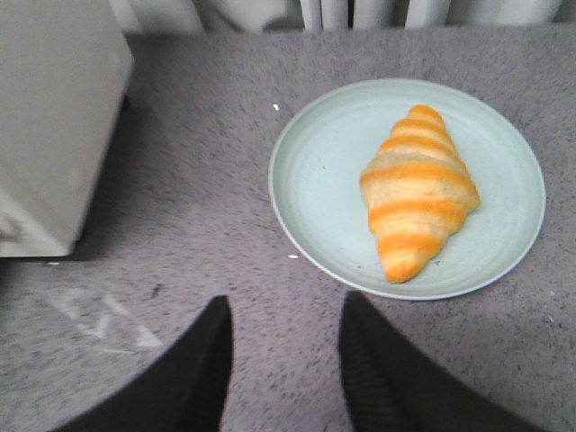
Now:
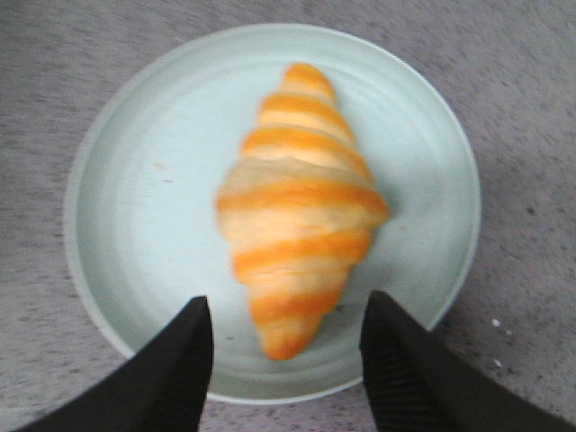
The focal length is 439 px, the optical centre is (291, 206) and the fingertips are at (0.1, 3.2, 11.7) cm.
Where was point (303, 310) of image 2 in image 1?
[418, 246]
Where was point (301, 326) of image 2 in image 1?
[415, 257]
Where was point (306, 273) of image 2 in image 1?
[422, 222]
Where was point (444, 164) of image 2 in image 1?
[520, 181]
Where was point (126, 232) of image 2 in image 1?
[296, 193]
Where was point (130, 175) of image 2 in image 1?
[300, 160]
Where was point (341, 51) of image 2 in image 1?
[450, 102]
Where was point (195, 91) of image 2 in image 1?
[346, 116]
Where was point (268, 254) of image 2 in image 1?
[398, 207]
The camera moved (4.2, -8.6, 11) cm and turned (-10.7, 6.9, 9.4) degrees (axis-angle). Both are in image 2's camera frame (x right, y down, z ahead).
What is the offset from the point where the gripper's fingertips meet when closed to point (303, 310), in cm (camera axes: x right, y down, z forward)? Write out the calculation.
Match in image 1: (418, 246)
Lens distortion: small
With the camera's turn undone = (418, 246) rotated by (10.7, -6.9, -9.4) degrees = (361, 148)
Parallax in y = 148 - 310 = -162 px
Pixels from centre = 148 - 206 = -58 px
Depth = (focal length * move down - pixels from centre * move ahead) / parallax = (439 * (-8.6) - (-58) * 11) / (-162) = (-3775.4 - (-638)) / (-162) = -3137.4 / (-162) = 19.4 cm
Right of the camera = (x - centre x) * depth / focal length = (303 - 291) * 19.4 / 439 = 0.5 cm
Down from the camera = (y - centre y) * depth / focal length = (310 - 206) * 19.4 / 439 = 4.6 cm
From the fingertips = (right, down, depth) - fingertips = (0.5, 4.6, 19.4) - (0.1, 3.2, 11.7) = (0.4, 1.4, 7.7) cm
If I closed now, would that point be between the fingertips? no
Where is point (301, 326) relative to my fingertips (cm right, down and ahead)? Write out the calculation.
Match in image 1: (415, 257)
Lens distortion: small
With the camera's turn undone = (415, 257) rotated by (10.7, -6.9, -9.4) degrees = (359, 159)
Parallax in y = 159 - 326 = -167 px
Pixels from centre = 159 - 206 = -47 px
Depth = (focal length * move down - pixels from centre * move ahead) / parallax = (439 * (-8.6) - (-47) * 11) / (-167) = (-3775.4 - (-517)) / (-167) = -3258.4 / (-167) = 19.5 cm
Right of the camera = (x - centre x) * depth / focal length = (301 - 291) * 19.5 / 439 = 0.4 cm
Down from the camera = (y - centre y) * depth / focal length = (326 - 206) * 19.5 / 439 = 5.3 cm
From the fingertips = (right, down, depth) - fingertips = (0.4, 5.3, 19.5) - (0.1, 3.2, 11.7) = (0.3, 2.1, 7.8) cm
If I closed now, would that point be between the fingertips? no
